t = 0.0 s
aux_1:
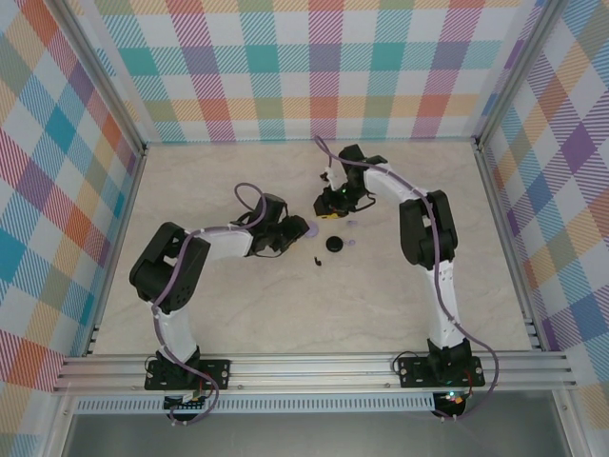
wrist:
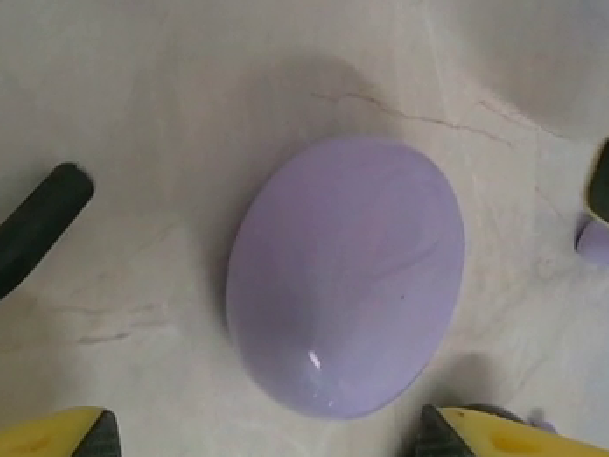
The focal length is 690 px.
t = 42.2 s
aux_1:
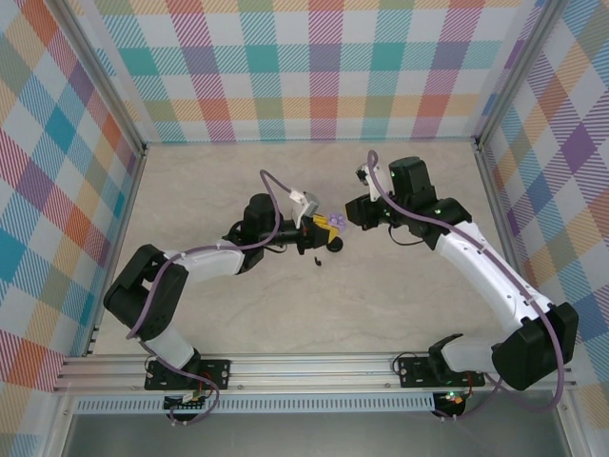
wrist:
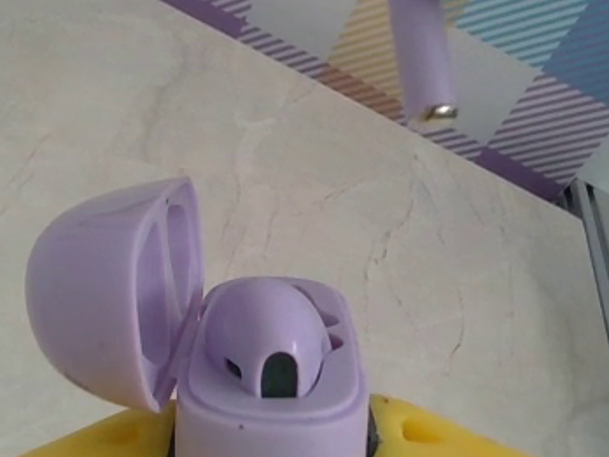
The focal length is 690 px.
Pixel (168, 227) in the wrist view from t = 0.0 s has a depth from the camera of 10.5 centimetres.
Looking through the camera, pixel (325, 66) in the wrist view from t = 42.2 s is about 66.4 centimetres away.
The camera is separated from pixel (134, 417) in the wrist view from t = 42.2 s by 8.2 centimetres.
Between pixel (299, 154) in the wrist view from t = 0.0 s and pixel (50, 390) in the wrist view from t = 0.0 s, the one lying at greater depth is pixel (299, 154) in the wrist view from t = 0.0 s.
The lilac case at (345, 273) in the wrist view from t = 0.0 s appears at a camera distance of 11.1 centimetres.
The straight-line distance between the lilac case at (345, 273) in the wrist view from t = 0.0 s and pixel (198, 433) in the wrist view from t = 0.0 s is 3.8 centimetres.
